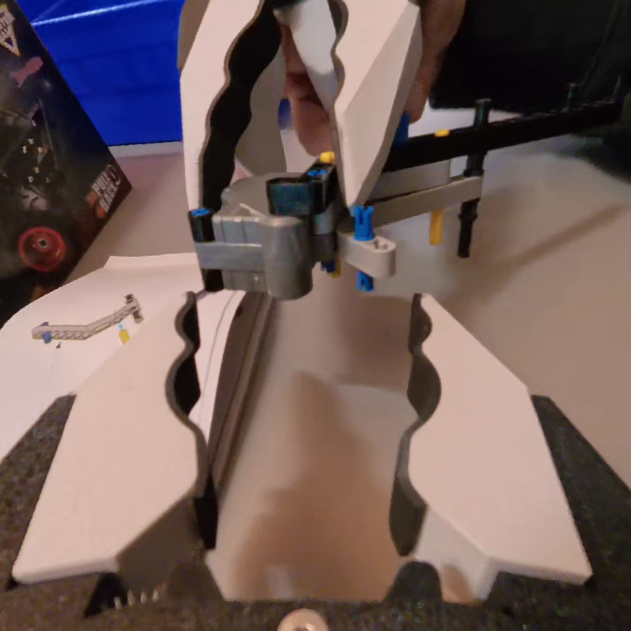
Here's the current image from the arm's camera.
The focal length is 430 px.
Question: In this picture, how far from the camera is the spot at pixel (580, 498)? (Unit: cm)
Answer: 7.0 centimetres

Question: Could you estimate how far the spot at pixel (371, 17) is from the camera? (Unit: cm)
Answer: 13.4 centimetres

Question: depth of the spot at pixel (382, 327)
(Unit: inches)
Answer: 8.4 inches

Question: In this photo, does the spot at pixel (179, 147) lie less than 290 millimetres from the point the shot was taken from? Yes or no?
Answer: No

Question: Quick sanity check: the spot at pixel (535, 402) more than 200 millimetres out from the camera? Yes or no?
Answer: No

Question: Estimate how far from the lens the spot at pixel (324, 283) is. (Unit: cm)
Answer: 24.2 centimetres

